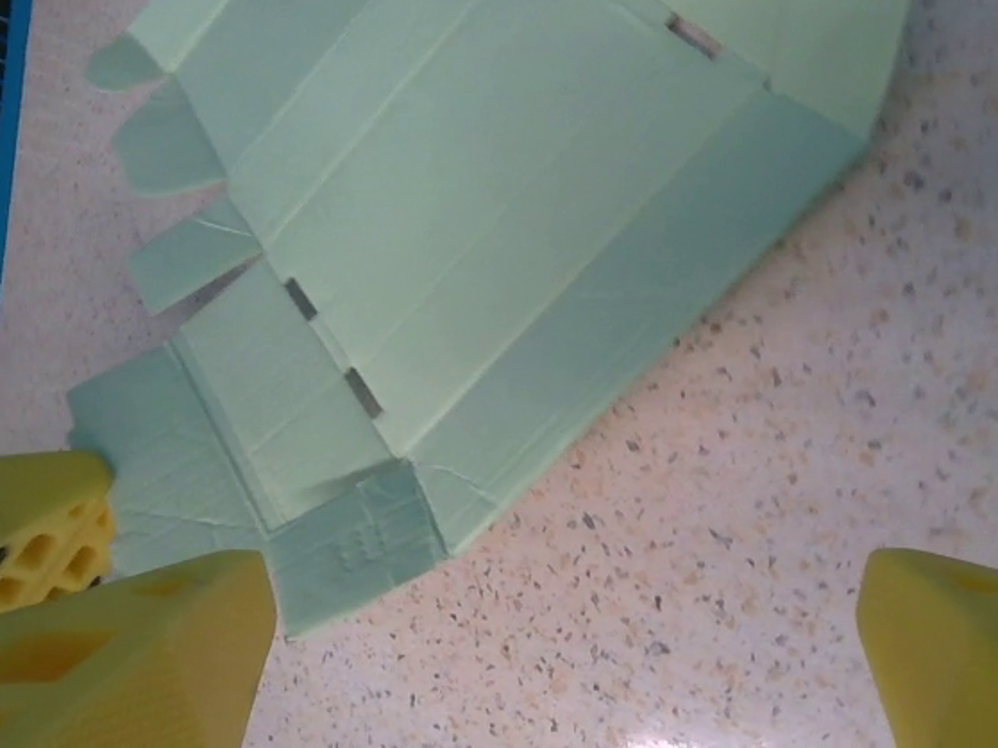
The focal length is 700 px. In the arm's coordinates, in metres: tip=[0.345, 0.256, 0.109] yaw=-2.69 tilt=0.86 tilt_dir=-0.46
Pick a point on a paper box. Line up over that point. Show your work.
Paper box: pixel (498, 194)
Spot straight below the gripper: (792, 523)
Error right in the picture ~ -0.084 m
Error up in the picture ~ 0.101 m
Picture right, in the arm's axes = (cos(yaw), sin(yaw)) = (cos(-2.69), sin(-2.69)) = (-0.900, -0.436)
Picture up, in the arm's axes = (-sin(yaw), cos(yaw)) = (0.436, -0.900)
Move = error right * picture right + error up * picture up = -0.084 * (-0.900, -0.436) + 0.101 * (0.436, -0.900) = (0.120, -0.054) m
Goal = tip + move = (0.345, 0.256) + (0.120, -0.054) = (0.465, 0.202) m
Distance to move = sqrt(0.120**2 + (-0.054)**2) = 0.132 m
Lined up already (within 0.02 m)? 0.132 >= 0.02, so no
